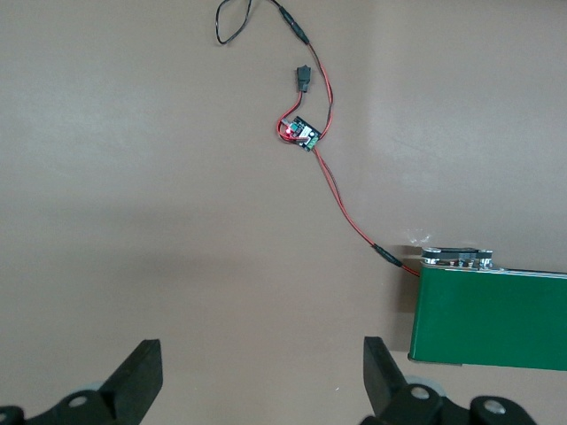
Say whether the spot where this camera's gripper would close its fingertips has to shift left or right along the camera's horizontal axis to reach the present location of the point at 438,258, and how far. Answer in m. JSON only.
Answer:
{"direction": "right", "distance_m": 0.239}

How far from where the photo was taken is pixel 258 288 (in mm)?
585

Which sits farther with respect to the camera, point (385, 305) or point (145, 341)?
point (385, 305)

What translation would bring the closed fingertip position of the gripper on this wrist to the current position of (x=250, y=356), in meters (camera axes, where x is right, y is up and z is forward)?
(-0.053, -0.184, 0.437)

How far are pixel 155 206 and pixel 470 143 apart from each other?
526 mm

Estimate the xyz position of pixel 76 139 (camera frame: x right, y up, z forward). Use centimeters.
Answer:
(-33.8, 12.4, 55.0)

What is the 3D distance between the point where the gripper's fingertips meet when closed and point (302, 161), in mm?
423

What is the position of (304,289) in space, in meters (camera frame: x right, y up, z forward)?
(0.031, -0.125, 0.586)

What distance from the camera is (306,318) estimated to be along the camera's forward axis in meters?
0.593

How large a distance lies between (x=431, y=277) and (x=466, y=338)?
114 millimetres

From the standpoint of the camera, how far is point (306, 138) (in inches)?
21.32

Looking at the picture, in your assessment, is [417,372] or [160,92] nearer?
[160,92]

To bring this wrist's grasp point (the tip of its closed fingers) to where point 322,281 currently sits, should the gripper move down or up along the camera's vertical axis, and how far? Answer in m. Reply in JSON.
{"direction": "down", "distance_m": 0.048}

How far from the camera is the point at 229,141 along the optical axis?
1.811ft

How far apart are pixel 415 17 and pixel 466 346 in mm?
518

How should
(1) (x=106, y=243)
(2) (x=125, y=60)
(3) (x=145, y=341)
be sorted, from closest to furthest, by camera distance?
(3) (x=145, y=341), (2) (x=125, y=60), (1) (x=106, y=243)

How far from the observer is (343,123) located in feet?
1.803

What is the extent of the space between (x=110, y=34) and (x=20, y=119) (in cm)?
19.9

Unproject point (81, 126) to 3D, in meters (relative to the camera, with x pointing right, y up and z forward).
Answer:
(-0.328, 0.145, 0.547)

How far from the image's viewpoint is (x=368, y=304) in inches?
23.23

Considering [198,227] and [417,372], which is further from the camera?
[417,372]

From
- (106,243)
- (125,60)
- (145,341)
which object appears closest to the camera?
(145,341)

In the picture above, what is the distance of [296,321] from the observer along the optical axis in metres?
0.593

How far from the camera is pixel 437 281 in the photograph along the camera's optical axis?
517mm

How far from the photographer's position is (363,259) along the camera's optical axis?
58.0 cm

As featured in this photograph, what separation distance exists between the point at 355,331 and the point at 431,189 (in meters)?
0.275

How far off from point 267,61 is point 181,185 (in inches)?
9.45
